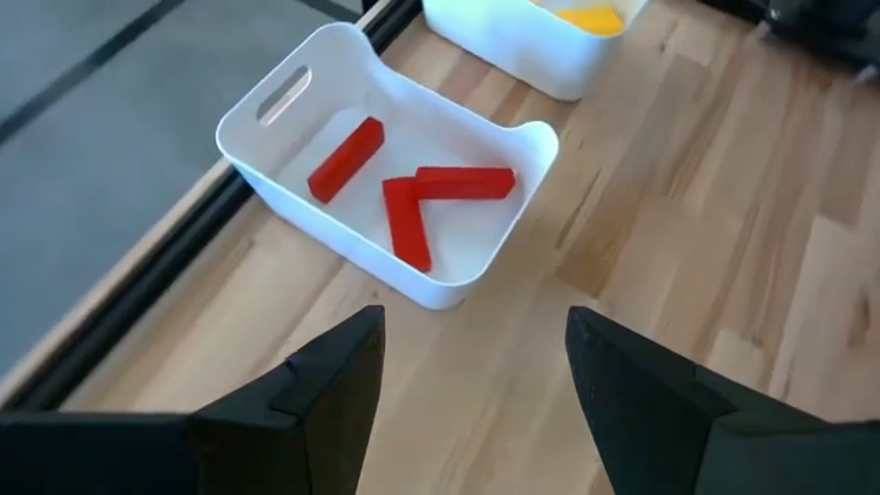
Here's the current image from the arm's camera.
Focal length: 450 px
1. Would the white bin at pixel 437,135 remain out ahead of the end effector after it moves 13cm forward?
Yes
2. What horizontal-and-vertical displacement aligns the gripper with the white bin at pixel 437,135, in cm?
1.5cm left, 2.0cm up
